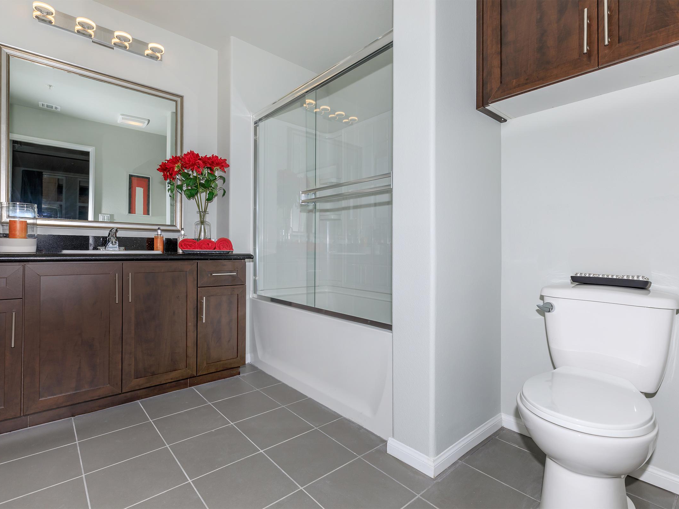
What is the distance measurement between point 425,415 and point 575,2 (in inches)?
66.9

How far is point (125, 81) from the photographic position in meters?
2.43

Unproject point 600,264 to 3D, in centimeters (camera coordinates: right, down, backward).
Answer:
(112, 4, -154)

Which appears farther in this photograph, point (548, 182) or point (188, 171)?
point (188, 171)

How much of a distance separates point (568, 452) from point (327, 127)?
205cm

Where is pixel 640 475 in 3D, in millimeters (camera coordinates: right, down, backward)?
(1187, 872, -1419)

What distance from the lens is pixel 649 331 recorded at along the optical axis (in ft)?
4.14

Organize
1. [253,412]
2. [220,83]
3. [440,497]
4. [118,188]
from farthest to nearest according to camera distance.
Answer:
[220,83] → [118,188] → [253,412] → [440,497]

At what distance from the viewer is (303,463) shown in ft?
4.84

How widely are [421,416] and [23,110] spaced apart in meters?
2.79

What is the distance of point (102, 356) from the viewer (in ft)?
6.06

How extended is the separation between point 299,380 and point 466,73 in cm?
192

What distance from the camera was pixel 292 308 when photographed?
231 cm

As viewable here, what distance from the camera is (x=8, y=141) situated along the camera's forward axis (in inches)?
78.2

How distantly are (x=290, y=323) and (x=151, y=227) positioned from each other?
4.11 ft

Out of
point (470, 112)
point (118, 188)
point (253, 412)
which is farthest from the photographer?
point (118, 188)

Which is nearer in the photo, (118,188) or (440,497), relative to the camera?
(440,497)

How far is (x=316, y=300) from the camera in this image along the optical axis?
2.20 metres

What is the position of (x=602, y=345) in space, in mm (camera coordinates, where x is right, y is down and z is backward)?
(988, 342, -1351)

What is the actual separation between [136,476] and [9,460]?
60 cm

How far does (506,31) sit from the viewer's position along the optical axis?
1.55 meters

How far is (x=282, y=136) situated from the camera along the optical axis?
2.61 meters
